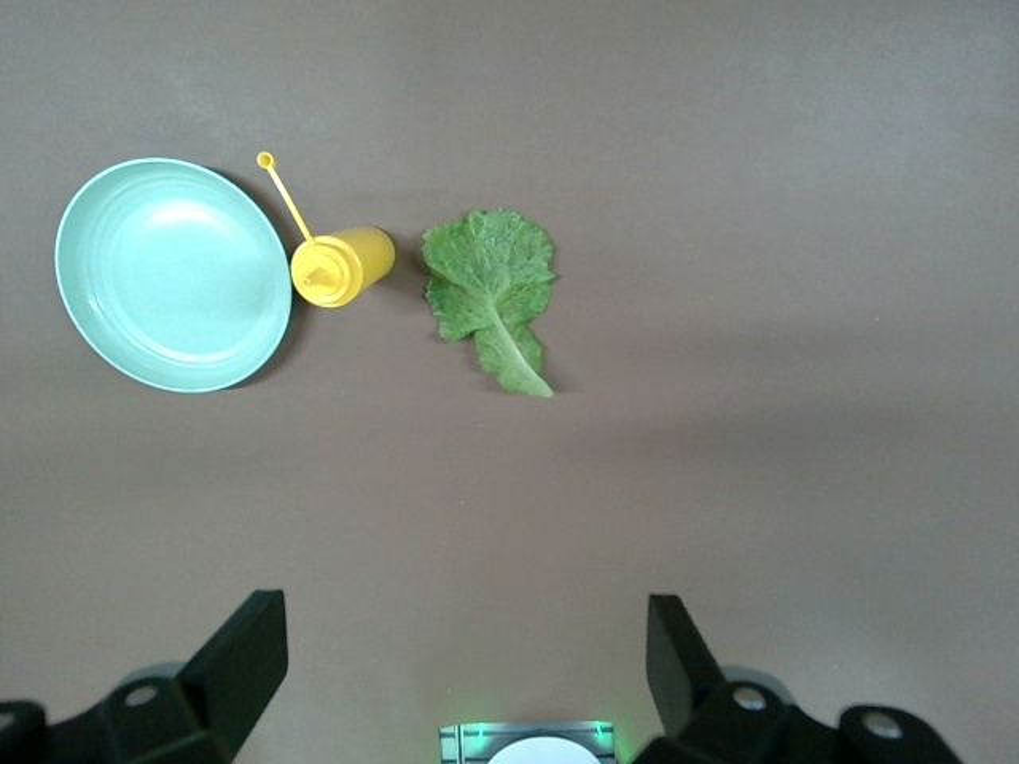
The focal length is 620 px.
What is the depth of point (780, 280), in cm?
55.4
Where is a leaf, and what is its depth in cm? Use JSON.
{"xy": [489, 282], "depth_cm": 53.0}
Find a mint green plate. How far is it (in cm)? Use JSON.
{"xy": [171, 263], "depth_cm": 53.7}
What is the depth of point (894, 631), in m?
0.664
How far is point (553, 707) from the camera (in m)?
0.688
